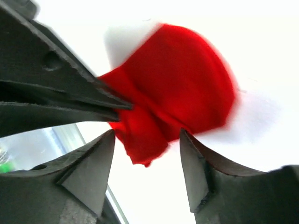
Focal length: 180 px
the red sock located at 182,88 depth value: 13.1 centimetres
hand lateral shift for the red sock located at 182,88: right 2.6 centimetres
